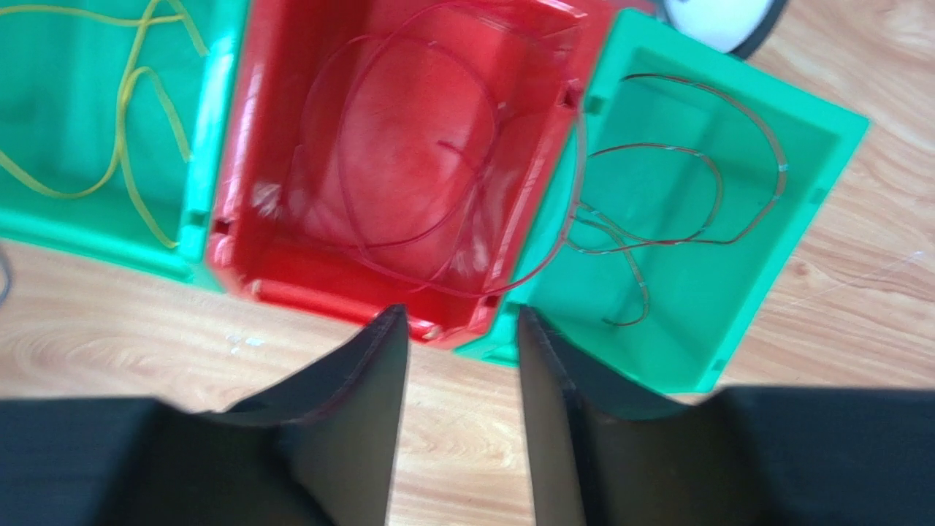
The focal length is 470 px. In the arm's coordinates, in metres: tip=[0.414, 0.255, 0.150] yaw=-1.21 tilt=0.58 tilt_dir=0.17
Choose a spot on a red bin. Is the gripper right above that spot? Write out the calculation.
Red bin: at (340, 287)
Where the gripper would land: (435, 223)
Error right in the image: about -0.051 m
Error up in the image: about -0.025 m
Image right, in the arm's axes = (cos(yaw), sin(yaw)) = (cos(-1.21), sin(-1.21)) = (0.353, -0.936)
Image up, in the arm's axes = (-sin(yaw), cos(yaw)) = (0.936, 0.353)
Move = error right * image right + error up * image up = -0.051 * (0.353, -0.936) + (-0.025) * (0.936, 0.353) = (-0.041, 0.039) m
Goal = tip + move = (0.414, 0.255) + (-0.041, 0.039) = (0.373, 0.294) m
Length of the move = sqrt((-0.041)^2 + 0.039^2) = 0.057 m
Lined up (within 0.02 m)? 0.057 >= 0.02, so no
